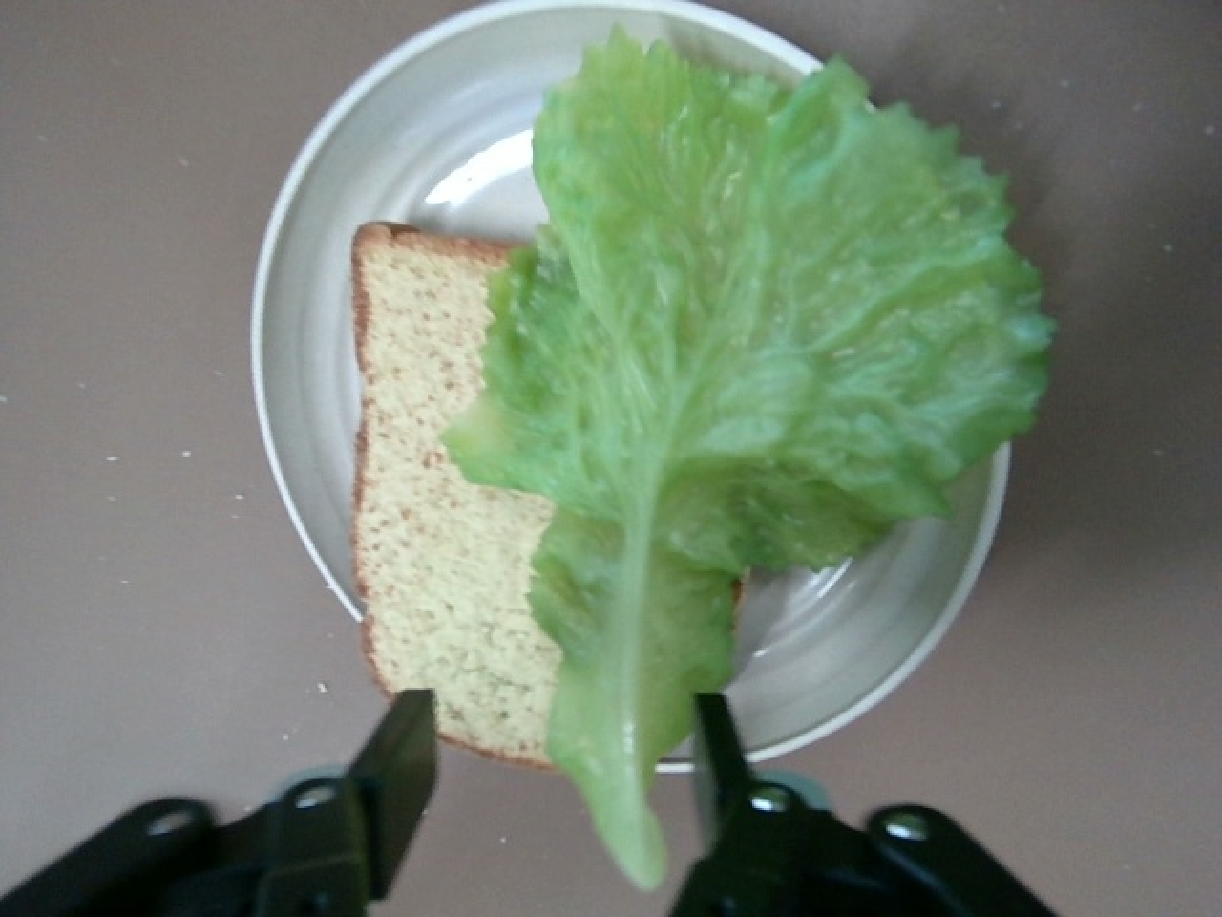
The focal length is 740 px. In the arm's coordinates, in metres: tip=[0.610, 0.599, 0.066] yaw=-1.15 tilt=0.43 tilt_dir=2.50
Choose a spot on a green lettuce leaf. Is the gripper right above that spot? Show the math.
Green lettuce leaf: at (770, 325)
Spot straight below the gripper: (582, 709)
Offset right in the image ≈ 0.035 m
Offset up in the image ≈ 0.087 m
Image right, in the arm's axes = (cos(yaw), sin(yaw)) = (cos(-1.15), sin(-1.15)) = (0.408, -0.913)
Image up, in the arm's axes = (-sin(yaw), cos(yaw)) = (0.913, 0.408)
Move = offset right · image right + offset up · image up = 0.035 · (0.408, -0.913) + 0.087 · (0.913, 0.408) = (0.094, 0.004) m
Goal = tip + move = (0.610, 0.599) + (0.094, 0.004) = (0.704, 0.603) m
Length of the move = √(0.094² + 0.004²) = 0.094 m
Lined up (within 0.02 m)? 0.094 ≥ 0.02, so no
